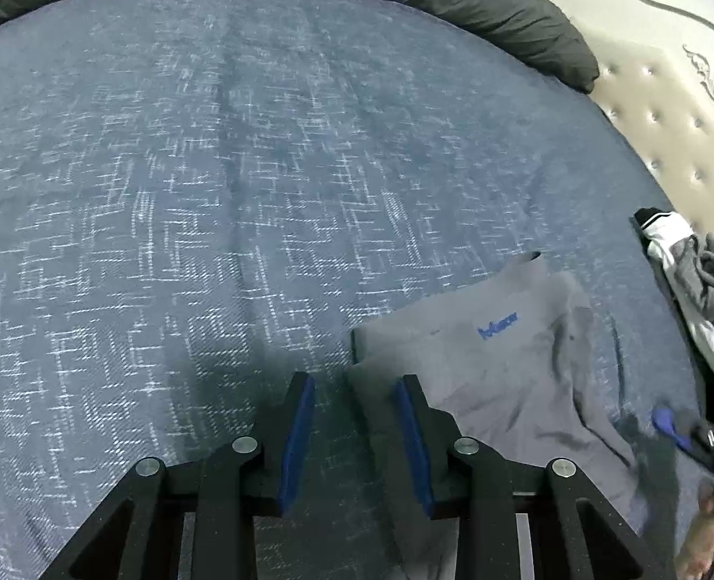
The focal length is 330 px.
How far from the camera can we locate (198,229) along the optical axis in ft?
0.458

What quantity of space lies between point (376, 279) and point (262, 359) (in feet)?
0.231

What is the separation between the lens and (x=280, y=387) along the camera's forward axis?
12.5cm

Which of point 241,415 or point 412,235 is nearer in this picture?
point 241,415

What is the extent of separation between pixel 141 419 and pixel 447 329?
14.5cm

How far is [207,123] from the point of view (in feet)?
0.556

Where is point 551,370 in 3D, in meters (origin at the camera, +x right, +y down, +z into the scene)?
(0.126, 0.052, 0.180)

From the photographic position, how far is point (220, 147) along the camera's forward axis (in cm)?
16.5

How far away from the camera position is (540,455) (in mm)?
155

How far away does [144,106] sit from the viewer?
6.18 inches

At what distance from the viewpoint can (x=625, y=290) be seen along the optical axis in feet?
0.941

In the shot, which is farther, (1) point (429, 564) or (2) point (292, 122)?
(2) point (292, 122)

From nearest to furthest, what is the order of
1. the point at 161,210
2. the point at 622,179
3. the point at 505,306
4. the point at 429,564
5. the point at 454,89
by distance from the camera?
the point at 429,564 < the point at 161,210 < the point at 505,306 < the point at 454,89 < the point at 622,179

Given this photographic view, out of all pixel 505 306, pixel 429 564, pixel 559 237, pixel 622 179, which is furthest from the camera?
pixel 622 179

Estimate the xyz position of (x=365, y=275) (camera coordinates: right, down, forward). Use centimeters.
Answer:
(0.4, -0.7, 16.3)

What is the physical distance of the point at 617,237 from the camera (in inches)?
13.26

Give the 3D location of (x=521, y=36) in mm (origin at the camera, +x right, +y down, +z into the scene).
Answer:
(365, -557, 489)

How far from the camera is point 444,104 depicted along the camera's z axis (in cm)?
29.6

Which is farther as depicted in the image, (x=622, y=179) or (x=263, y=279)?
(x=622, y=179)

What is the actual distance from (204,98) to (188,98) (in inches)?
0.46

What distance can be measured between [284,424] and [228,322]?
0.059m

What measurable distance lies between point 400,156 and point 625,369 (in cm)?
28.6

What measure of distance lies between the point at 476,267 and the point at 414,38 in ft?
1.307
